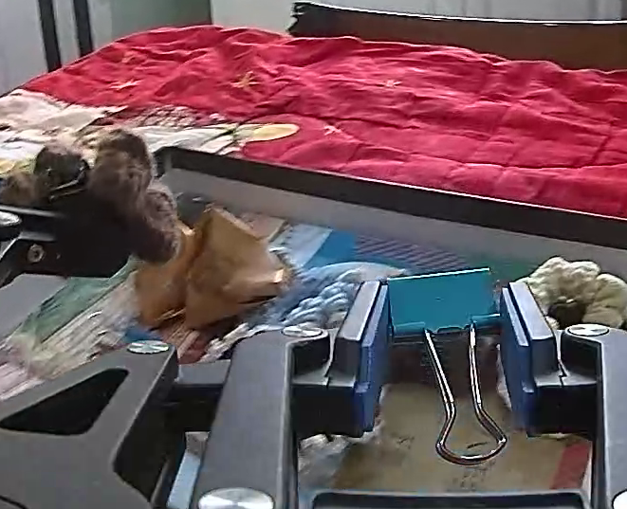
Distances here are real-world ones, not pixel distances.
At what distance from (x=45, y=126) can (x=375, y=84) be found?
289 mm

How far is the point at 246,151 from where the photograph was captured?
1.660ft

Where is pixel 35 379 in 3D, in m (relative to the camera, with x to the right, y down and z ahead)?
(-0.125, 0.059, 0.296)

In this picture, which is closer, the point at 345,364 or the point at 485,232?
the point at 345,364

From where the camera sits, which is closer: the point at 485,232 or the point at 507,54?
the point at 485,232

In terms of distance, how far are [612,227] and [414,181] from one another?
0.503 feet

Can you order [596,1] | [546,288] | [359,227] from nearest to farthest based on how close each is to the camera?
1. [546,288]
2. [359,227]
3. [596,1]

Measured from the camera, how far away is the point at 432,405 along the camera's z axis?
269mm

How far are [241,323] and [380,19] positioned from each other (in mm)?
648

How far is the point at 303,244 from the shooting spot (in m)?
0.377

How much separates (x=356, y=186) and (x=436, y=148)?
133 mm

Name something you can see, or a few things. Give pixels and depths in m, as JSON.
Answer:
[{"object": "teal binder clip", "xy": [440, 295], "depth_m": 0.138}]

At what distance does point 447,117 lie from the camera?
52.6 cm

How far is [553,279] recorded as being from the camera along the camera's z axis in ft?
0.892

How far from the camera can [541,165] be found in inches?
17.64

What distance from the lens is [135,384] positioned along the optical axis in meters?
0.084

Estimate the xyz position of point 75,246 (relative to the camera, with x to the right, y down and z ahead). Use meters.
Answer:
(-0.074, 0.000, 0.211)

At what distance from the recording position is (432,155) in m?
0.475
